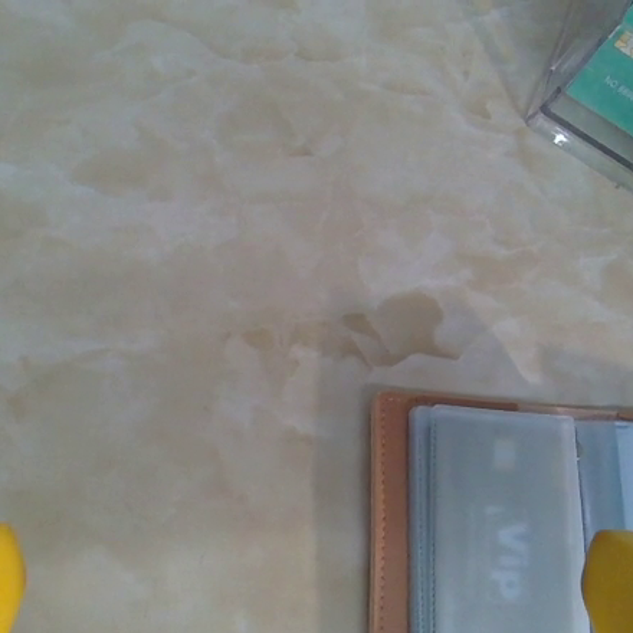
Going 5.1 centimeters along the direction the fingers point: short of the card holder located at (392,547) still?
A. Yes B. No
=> A
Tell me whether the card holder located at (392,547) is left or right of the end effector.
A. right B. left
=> A
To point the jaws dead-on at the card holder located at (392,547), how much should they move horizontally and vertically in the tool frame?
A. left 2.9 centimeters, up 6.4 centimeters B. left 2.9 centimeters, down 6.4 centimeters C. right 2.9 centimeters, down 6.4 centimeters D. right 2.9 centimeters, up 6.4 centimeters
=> C
